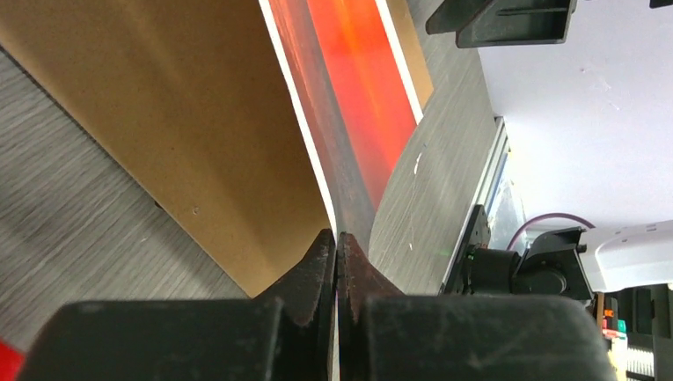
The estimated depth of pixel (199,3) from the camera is 0.20m.
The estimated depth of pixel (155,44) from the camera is 0.18m.
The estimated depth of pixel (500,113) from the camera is 0.68m.
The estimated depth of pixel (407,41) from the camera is 0.39m.
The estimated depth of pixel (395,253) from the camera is 0.38m.
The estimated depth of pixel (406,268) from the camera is 0.39m.
